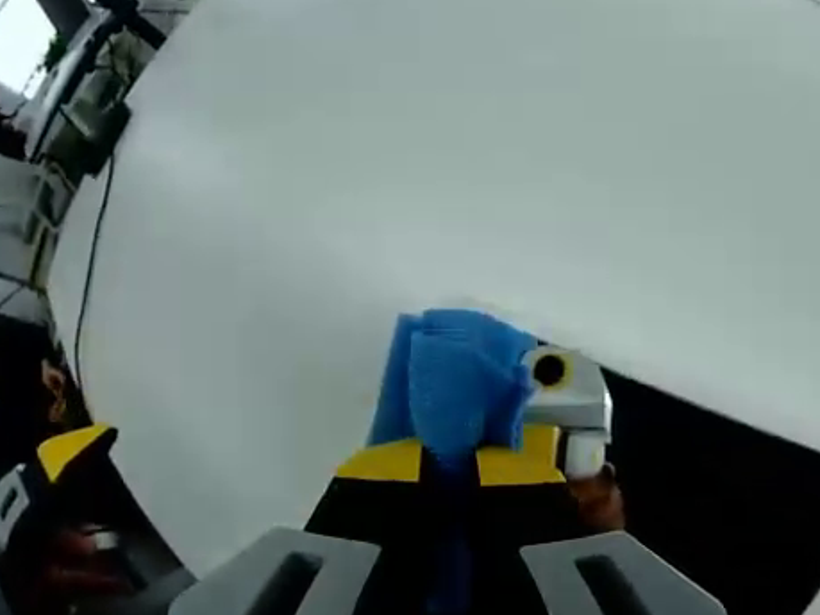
(1) How wide does the blue cleaning cloth at <454, 385> measure? Roughly is fine. Reply in plain English.
Solution: The blue cleaning cloth at <454, 385> is approximately 43 mm in width.
